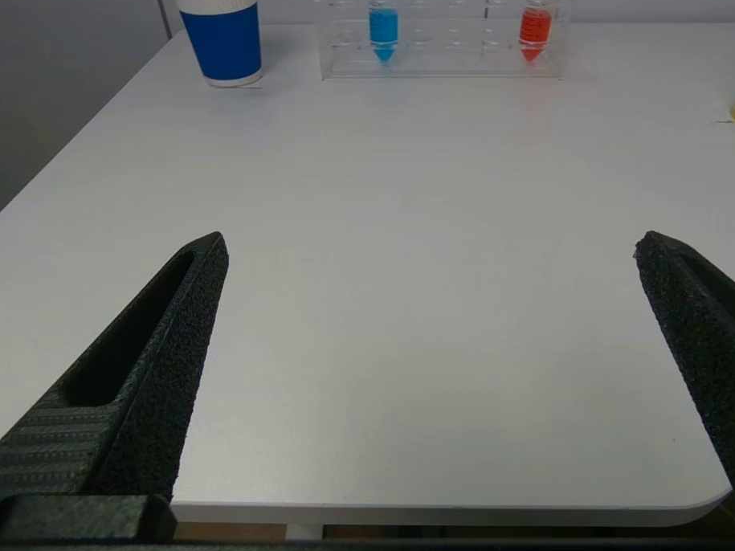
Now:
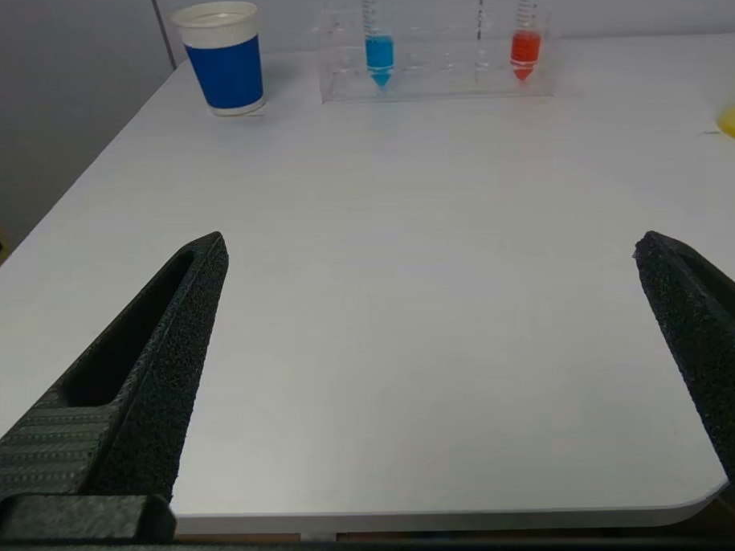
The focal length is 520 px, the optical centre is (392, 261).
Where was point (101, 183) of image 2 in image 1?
[89, 152]
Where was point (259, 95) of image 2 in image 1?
[257, 66]
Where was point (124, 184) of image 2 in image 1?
[112, 153]
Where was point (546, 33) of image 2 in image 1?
[557, 12]
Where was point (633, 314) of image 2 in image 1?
[641, 304]
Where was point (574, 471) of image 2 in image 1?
[578, 465]
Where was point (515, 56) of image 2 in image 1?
[524, 35]
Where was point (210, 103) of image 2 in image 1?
[205, 73]
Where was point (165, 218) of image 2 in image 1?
[154, 189]
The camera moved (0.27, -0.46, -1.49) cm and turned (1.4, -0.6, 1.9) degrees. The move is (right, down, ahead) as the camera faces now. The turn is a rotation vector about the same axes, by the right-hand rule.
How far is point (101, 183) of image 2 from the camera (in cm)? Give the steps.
Match in image 1: (89, 152)
Lens distortion: small
Without the rotation = (89, 152) rotated by (-1.4, 0.6, -1.9) degrees = (94, 176)
Disparity in x = 94 - 101 = -7 px, too small to triangulate
Depth ≈ 44.1 cm
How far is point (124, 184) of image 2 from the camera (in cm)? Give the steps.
Match in image 1: (112, 153)
Lens distortion: small
Without the rotation = (112, 153) rotated by (-1.4, 0.6, -1.9) degrees = (117, 176)
Disparity in y = 176 - 184 = -8 px, too small to triangulate
Depth ≈ 43.9 cm
